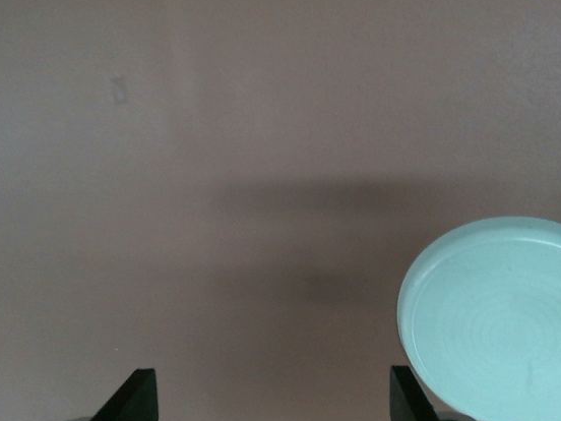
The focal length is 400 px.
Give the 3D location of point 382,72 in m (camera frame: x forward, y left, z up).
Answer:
(0.316, -0.082, 0.110)

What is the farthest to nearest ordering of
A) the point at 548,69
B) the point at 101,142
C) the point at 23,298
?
the point at 23,298 → the point at 101,142 → the point at 548,69

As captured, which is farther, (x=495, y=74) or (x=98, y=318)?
(x=98, y=318)

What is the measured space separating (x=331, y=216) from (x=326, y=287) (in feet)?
0.228

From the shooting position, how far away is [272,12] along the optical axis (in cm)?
34.5

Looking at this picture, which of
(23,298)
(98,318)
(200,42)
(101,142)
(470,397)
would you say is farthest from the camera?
(23,298)

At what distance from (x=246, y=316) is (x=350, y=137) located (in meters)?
0.214

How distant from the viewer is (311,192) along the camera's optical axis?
0.360 metres

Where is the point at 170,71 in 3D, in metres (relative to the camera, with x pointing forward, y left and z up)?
(0.399, 0.109, 0.137)

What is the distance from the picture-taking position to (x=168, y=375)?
480 millimetres

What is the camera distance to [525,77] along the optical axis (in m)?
0.275

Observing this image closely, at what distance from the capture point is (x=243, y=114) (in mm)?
374

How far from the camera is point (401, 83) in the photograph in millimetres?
312

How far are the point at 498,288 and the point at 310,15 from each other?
264 millimetres

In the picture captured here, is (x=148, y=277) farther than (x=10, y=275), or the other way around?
(x=10, y=275)

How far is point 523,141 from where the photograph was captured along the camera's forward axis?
28.2cm

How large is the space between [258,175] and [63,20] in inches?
11.12

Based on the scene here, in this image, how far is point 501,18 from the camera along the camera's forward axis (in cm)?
27.6

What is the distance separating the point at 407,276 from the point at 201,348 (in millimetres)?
254

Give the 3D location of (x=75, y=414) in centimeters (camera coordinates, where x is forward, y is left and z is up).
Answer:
(57.2, 29.7, -29.6)

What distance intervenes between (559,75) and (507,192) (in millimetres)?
87

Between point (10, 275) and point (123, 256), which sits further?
point (10, 275)

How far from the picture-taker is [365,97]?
0.325 meters
